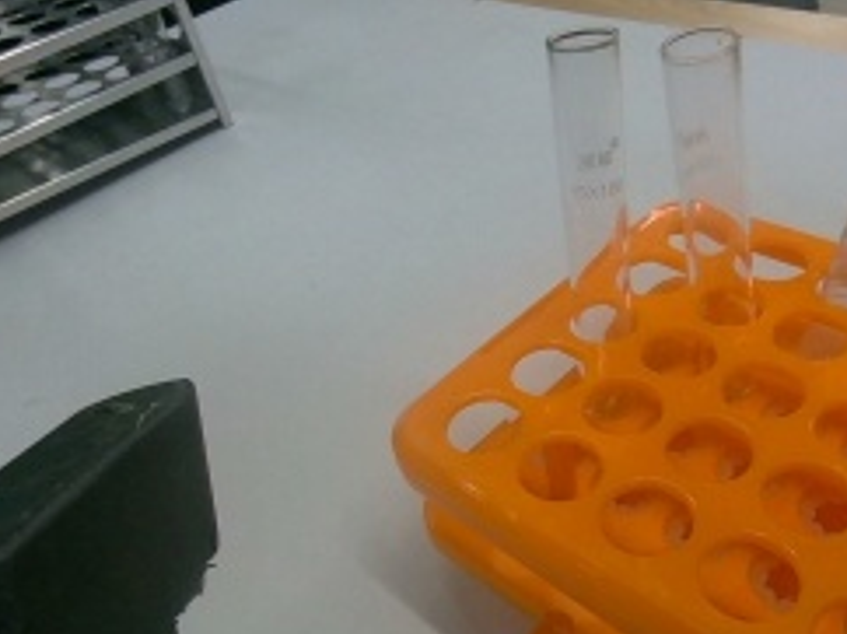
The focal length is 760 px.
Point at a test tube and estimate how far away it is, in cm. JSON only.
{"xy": [701, 71], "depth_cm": 14.8}
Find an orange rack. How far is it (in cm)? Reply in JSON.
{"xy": [659, 460], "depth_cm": 16.0}
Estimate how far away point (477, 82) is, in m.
0.428
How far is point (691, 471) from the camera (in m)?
0.162
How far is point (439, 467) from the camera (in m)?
0.169
